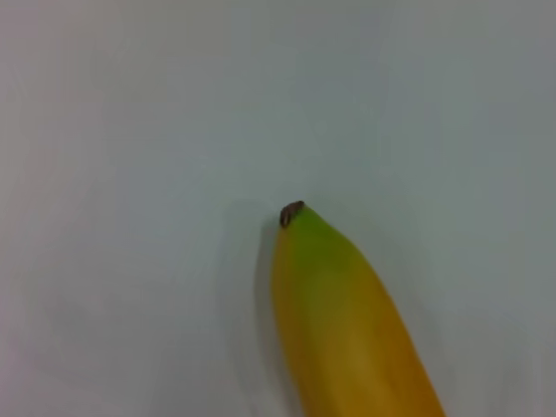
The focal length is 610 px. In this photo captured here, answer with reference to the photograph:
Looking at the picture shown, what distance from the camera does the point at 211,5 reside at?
210 mm

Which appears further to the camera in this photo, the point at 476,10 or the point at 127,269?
the point at 476,10

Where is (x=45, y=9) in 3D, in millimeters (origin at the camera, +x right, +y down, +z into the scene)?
(-72, -62, 195)

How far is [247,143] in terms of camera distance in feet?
0.670

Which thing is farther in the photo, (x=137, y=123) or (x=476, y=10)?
(x=476, y=10)

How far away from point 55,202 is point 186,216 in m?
0.039

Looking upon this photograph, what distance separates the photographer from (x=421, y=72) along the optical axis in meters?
0.228

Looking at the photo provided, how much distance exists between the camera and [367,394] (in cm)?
15.6

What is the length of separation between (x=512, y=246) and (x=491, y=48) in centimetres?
7.7

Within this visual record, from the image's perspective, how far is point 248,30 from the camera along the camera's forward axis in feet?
0.696

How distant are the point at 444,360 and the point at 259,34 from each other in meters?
0.128

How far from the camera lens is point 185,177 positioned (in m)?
0.197

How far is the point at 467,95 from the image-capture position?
23.0 cm

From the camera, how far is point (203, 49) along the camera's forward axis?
0.677ft

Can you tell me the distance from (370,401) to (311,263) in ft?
0.128

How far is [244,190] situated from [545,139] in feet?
0.394

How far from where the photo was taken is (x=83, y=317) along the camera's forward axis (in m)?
0.181

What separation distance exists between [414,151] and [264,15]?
7.1 cm

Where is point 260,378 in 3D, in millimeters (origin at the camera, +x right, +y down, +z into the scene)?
(-5, 53, 191)

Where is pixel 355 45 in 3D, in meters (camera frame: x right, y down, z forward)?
(0.028, -0.059, 0.222)
